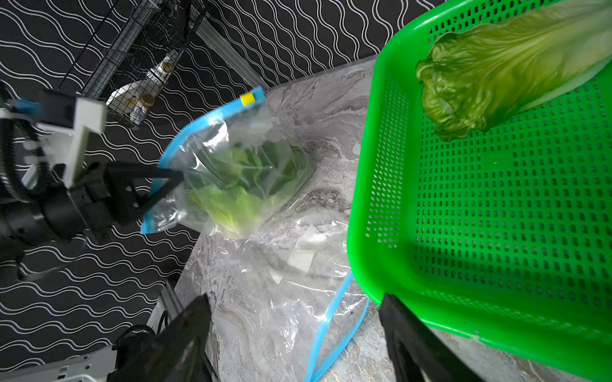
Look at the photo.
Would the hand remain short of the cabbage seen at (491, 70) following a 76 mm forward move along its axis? Yes.
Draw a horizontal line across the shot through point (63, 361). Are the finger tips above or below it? Above.
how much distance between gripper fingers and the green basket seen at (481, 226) Around 26.3 cm.
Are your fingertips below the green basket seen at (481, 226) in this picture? Yes.
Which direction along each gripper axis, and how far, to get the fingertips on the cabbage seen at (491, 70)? 19.3 cm to the right / 9.0 cm up / 17.9 cm forward.
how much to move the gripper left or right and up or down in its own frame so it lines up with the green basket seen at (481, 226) 21.3 cm to the right / 6.1 cm down.
